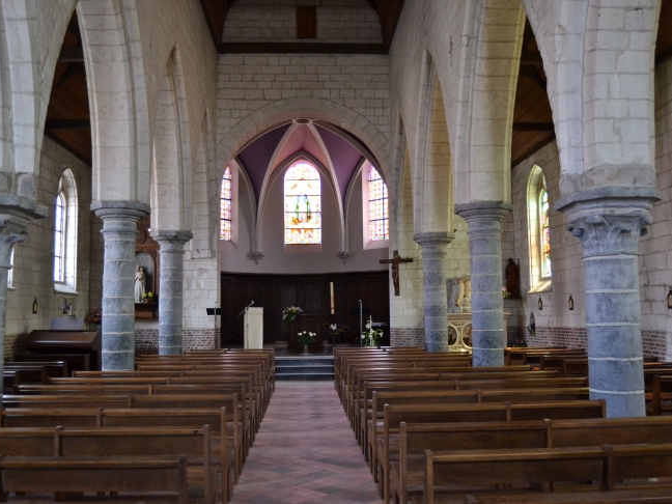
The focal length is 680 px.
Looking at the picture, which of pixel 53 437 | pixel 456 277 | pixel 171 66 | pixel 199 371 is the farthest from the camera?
pixel 456 277

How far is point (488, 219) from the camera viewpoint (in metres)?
9.89

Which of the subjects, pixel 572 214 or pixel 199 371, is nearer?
pixel 572 214

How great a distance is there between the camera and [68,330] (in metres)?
14.9

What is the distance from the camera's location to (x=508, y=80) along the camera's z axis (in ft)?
31.6

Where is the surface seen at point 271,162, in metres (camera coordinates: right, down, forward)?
(-2.30, -3.18, 24.09)

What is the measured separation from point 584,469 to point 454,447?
3.24ft

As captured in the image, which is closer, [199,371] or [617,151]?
[617,151]

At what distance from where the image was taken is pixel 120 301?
9.58 meters

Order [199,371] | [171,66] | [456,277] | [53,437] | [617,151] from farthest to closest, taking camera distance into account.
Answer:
1. [456,277]
2. [171,66]
3. [199,371]
4. [617,151]
5. [53,437]

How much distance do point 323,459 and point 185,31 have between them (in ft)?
30.4

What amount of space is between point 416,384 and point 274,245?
1877 cm

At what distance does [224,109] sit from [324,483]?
43.2 feet

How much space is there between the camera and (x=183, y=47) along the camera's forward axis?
13.0 m

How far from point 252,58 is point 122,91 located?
8998 millimetres

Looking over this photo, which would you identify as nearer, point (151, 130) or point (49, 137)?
point (151, 130)

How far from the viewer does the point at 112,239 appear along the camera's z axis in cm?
948

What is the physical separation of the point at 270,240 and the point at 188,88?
12253mm

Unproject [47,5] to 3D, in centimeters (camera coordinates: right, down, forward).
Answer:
(-280, -239, 652)

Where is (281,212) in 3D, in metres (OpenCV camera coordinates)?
(-2.06, -1.51, 25.61)

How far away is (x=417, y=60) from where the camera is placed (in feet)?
45.2

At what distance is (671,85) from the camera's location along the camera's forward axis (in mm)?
11484

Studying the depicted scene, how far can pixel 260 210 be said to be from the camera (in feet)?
81.4
